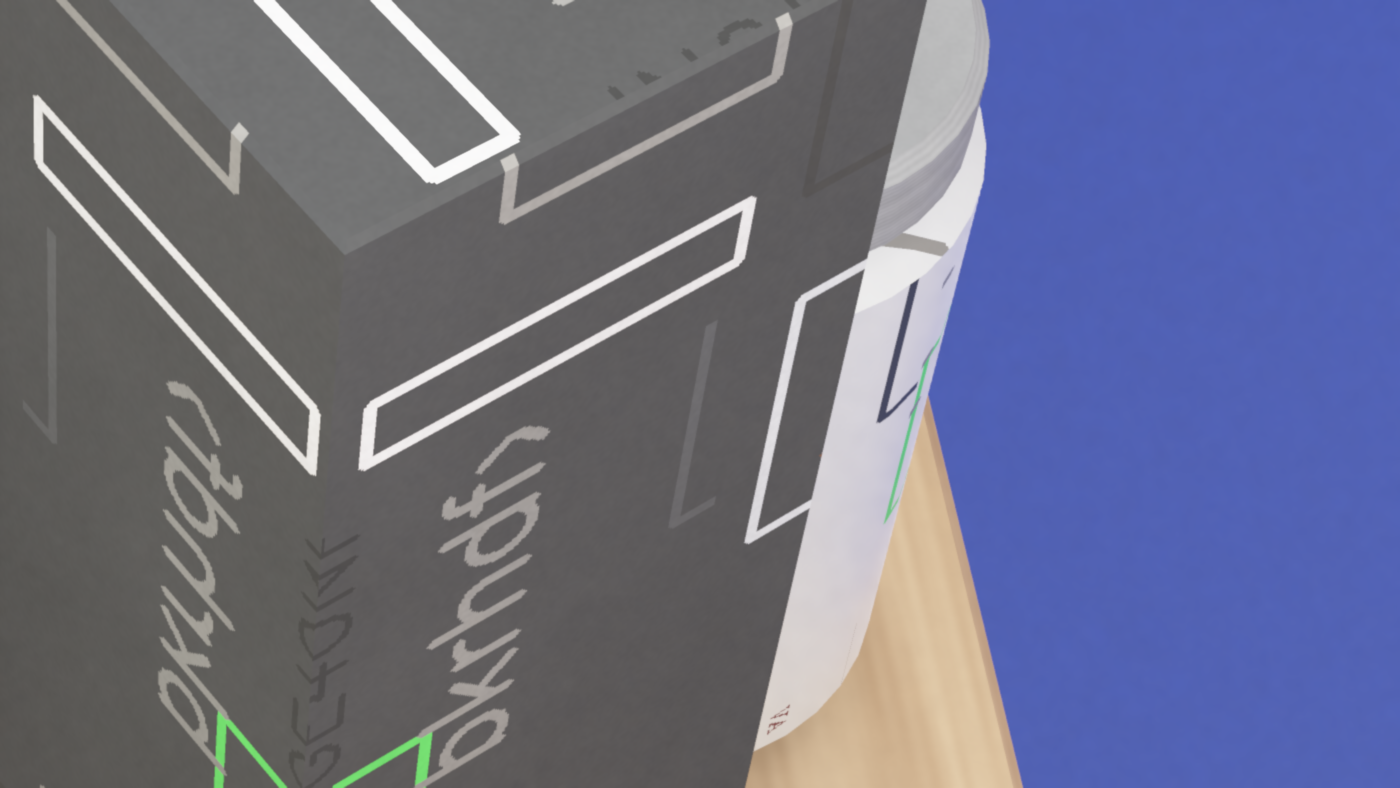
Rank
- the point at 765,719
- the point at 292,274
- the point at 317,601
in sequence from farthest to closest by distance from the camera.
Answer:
the point at 765,719
the point at 317,601
the point at 292,274

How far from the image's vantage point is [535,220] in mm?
366

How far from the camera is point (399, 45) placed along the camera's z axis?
1.192 feet

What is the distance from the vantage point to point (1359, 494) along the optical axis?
1422 millimetres

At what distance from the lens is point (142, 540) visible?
0.42 meters

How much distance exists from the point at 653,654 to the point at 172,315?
0.276 feet

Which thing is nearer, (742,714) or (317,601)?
(317,601)

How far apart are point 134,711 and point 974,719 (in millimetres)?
164

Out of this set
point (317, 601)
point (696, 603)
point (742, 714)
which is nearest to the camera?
point (317, 601)

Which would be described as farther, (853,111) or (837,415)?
(837,415)

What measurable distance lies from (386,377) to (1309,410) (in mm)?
1102

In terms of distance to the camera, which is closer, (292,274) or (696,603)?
(292,274)

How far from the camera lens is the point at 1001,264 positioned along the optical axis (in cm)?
146.8

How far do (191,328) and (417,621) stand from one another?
4.1cm

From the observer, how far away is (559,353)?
0.39 m

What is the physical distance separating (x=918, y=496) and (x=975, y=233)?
34.88 inches

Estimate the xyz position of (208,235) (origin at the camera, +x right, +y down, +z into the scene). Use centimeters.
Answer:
(-4.4, -1.4, 37.0)

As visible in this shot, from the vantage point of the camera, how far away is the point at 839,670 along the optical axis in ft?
1.84

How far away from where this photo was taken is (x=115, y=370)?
402 millimetres

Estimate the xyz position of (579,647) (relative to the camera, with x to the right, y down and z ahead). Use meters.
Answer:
(-0.013, 0.027, 0.433)

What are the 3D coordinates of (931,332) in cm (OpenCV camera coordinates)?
(2.9, -0.8, 50.7)

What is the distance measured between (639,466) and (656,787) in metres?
0.07

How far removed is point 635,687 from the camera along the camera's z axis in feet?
1.47
